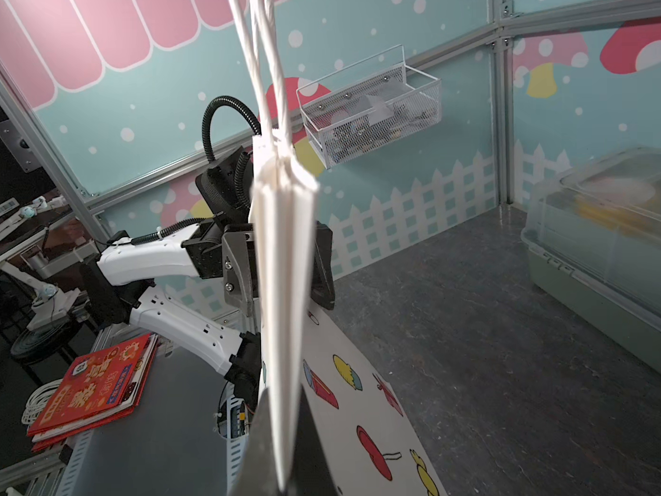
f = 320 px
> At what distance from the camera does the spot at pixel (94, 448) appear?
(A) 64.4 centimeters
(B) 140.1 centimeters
A
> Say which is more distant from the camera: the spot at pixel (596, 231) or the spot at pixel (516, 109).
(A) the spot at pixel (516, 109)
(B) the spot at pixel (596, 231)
A
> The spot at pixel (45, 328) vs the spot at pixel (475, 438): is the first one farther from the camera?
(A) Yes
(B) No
A
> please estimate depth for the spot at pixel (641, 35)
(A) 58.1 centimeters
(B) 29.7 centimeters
A
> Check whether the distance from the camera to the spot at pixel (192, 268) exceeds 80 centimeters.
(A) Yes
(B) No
B
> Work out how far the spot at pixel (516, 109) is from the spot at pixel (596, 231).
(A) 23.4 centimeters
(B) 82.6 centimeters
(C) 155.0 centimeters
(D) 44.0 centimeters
D
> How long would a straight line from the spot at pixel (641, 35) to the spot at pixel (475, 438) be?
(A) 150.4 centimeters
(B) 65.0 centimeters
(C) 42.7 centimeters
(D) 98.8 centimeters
B
